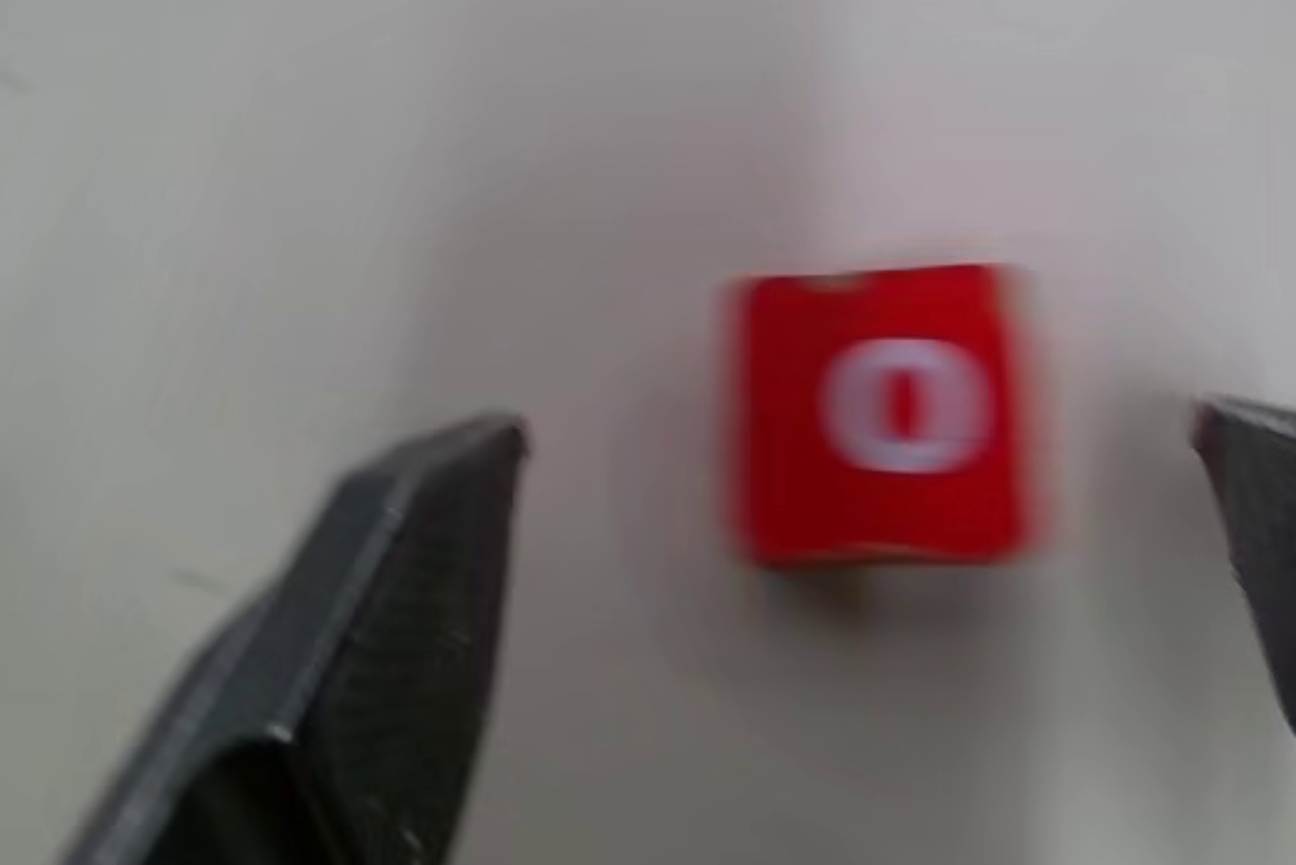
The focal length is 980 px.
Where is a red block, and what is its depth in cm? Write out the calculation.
Location: (880, 412)
Endpoints: (734, 420), (1023, 412)
Size in the image = sqrt((1023 - 734)^2 + (420 - 412)^2) = 289 px
Actual size ≈ 2.9 cm
Depth = focal length * actual size / size in the image = 980 * 2.9 / 289 = 9.8 cm
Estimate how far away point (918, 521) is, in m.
0.095
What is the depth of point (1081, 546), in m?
0.102
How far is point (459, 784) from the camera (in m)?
0.076
